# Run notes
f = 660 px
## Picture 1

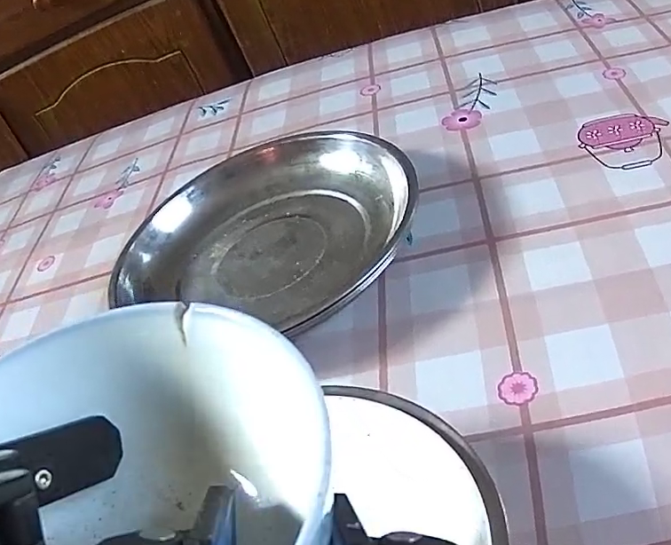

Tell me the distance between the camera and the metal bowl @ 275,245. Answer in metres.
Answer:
0.438m
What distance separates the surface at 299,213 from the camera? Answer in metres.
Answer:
0.454m
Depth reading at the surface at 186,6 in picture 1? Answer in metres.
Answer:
0.809m
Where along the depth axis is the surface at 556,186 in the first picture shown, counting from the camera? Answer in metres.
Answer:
0.396m
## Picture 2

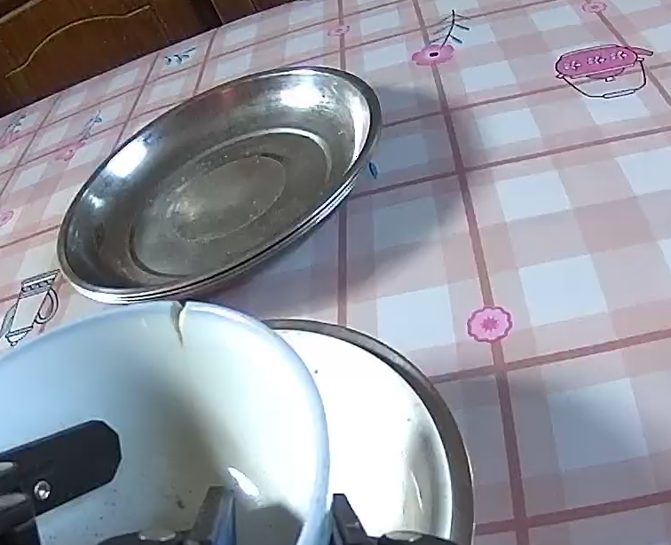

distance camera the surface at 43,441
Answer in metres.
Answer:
0.141m
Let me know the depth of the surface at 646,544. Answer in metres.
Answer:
0.184m
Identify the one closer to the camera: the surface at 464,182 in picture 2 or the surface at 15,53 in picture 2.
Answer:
the surface at 464,182 in picture 2
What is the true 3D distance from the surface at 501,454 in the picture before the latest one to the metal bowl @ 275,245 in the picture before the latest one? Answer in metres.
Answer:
0.221m
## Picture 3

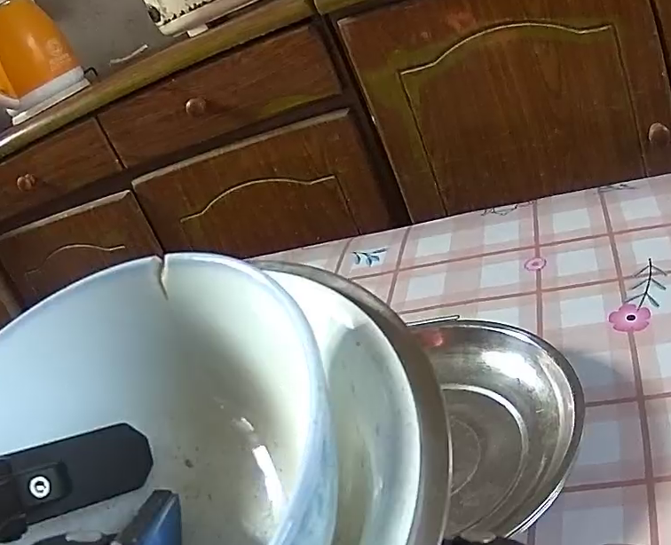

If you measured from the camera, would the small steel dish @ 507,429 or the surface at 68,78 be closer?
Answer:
the small steel dish @ 507,429
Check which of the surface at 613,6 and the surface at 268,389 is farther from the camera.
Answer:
the surface at 613,6
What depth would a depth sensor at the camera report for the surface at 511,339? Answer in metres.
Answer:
0.421m
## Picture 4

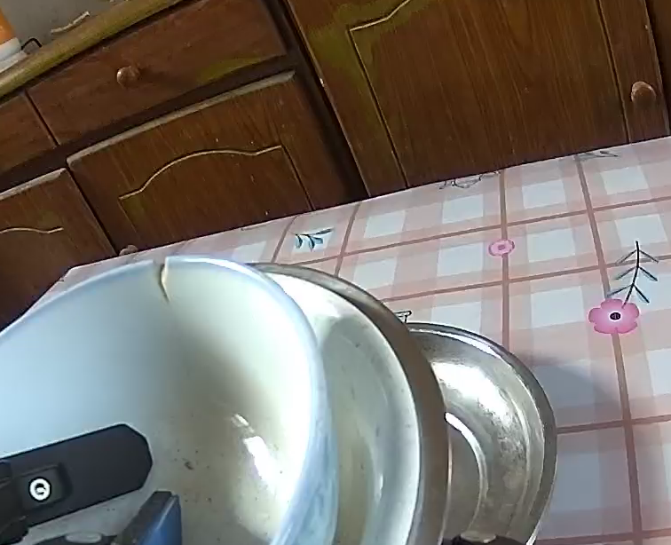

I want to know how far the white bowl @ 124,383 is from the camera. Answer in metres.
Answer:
0.159m
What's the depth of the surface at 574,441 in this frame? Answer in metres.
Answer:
0.351m
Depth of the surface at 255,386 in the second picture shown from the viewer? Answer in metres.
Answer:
0.145m
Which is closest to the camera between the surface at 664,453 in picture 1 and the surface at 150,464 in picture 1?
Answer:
the surface at 150,464 in picture 1
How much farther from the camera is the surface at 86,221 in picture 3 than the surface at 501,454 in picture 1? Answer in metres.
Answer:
0.740m
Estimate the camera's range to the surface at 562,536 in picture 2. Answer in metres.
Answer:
0.197m
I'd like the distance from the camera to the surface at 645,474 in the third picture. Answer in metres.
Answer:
0.322m
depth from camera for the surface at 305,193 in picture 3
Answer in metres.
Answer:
0.896m
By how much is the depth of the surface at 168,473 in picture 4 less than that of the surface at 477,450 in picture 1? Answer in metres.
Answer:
0.126m
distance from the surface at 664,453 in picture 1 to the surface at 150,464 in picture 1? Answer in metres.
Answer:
0.206m
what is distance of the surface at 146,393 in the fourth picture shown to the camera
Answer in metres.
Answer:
0.159m
